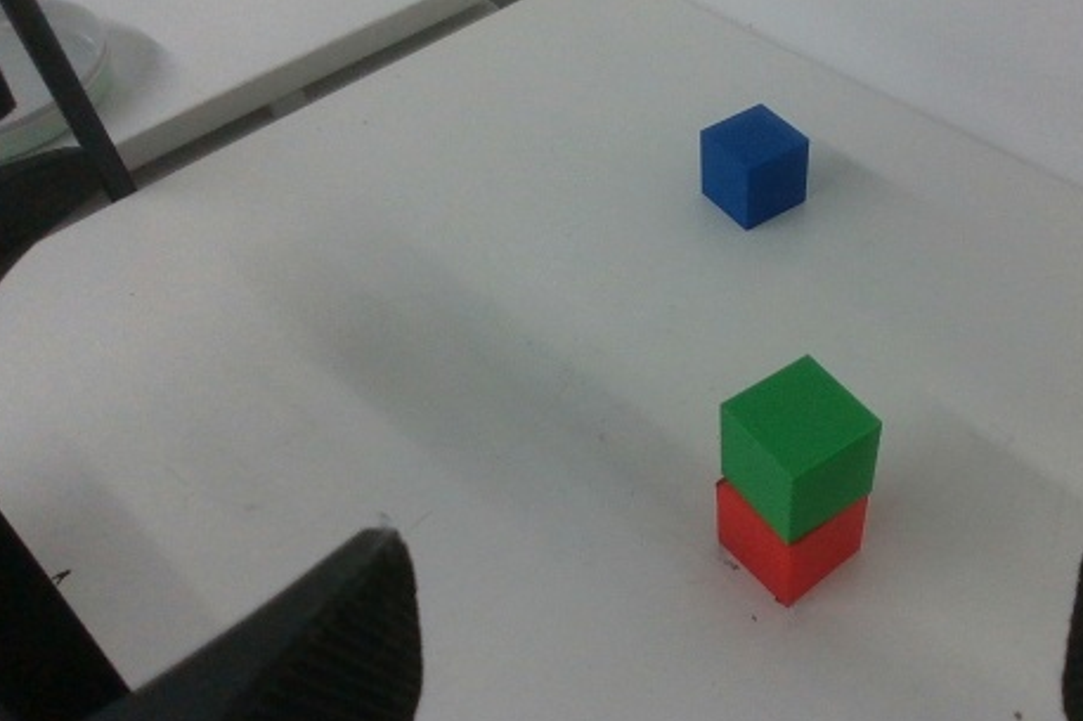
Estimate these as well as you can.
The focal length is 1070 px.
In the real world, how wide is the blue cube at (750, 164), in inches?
3.0 in
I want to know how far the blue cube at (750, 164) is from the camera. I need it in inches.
25.8 in
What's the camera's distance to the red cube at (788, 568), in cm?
47.9 cm
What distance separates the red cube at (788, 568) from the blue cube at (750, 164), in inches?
10.8 in
